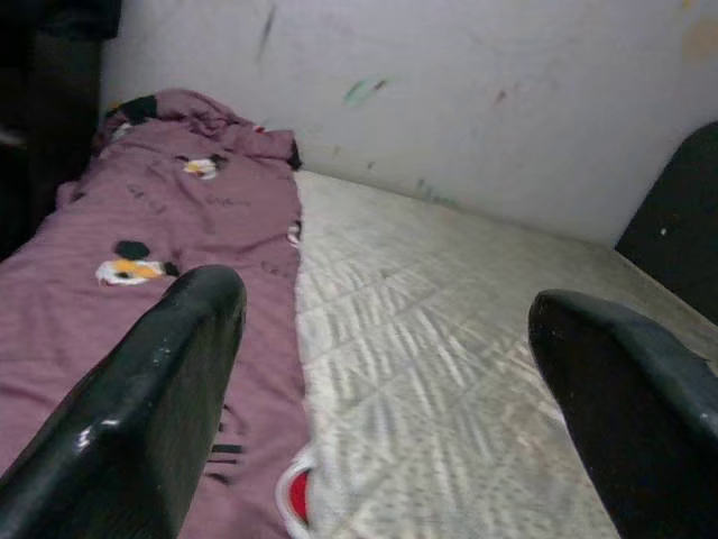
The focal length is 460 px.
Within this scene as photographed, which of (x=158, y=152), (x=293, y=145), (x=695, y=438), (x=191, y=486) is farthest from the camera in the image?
(x=293, y=145)

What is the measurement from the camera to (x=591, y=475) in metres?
0.080

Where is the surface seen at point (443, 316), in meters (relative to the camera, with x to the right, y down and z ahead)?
(0.157, 0.085, 0.876)

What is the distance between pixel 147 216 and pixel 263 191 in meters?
0.285

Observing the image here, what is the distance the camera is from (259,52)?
1.215 metres

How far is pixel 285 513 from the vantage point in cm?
42.0

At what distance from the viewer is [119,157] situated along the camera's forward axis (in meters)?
0.957

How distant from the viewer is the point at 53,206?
105.5 centimetres

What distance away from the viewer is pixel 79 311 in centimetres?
56.2

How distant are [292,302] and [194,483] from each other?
2.130 ft

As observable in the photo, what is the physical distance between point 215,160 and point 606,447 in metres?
1.106

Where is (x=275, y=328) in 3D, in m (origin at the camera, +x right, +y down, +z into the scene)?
(-0.121, 0.080, 0.638)

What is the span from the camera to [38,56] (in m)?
0.858

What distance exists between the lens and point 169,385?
2.48 inches

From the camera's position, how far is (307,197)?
1.184 metres

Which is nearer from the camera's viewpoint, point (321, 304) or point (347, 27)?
point (321, 304)

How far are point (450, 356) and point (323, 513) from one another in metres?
0.373

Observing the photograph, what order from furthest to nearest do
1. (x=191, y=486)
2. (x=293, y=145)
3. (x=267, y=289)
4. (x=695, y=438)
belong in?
(x=293, y=145)
(x=267, y=289)
(x=191, y=486)
(x=695, y=438)

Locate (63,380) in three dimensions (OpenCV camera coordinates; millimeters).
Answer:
(-310, 112, 470)

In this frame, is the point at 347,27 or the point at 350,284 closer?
the point at 350,284

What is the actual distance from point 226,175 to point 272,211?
0.542 feet

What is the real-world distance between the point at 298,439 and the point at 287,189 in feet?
2.363

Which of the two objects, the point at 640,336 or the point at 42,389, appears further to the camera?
the point at 42,389
